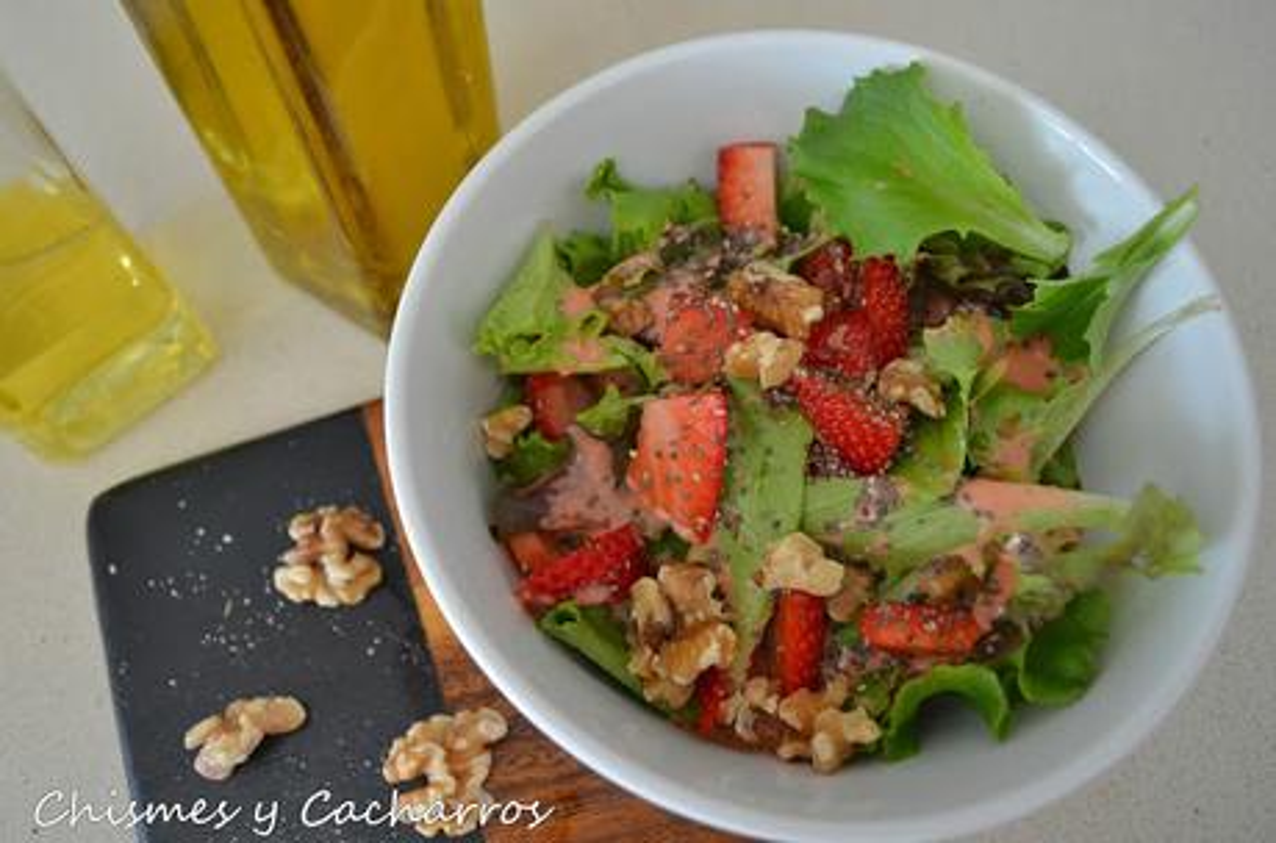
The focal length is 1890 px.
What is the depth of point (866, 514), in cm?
41.5
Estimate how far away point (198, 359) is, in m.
0.521
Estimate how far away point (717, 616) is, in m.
0.413
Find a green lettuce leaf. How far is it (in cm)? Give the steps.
Position in the image: (758, 503)
Endpoints: (739, 678), (758, 389)
Size in pixels = sqrt((758 - 739)^2 + (678 - 389)^2) = 290 px
Actual size: about 6.4 cm
Depth = focal length * actual size / size in pixels = 1890 * 6.4 / 290 = 41.7 cm
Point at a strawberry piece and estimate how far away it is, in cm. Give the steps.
Position in the image: (680, 461)
Endpoints: (678, 533), (686, 395)
Size in pixels = sqrt((686 - 678)^2 + (533 - 395)^2) = 138 px
Actual size: about 3.1 cm
Depth = focal length * actual size / size in pixels = 1890 * 3.1 / 138 = 42.5 cm
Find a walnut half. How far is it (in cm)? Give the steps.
Position in the image: (678, 630)
Endpoints: (669, 705), (683, 564)
Size in pixels = sqrt((683 - 669)^2 + (705 - 564)^2) = 142 px
Actual size: about 3.1 cm
Depth = focal length * actual size / size in pixels = 1890 * 3.1 / 142 = 41.3 cm
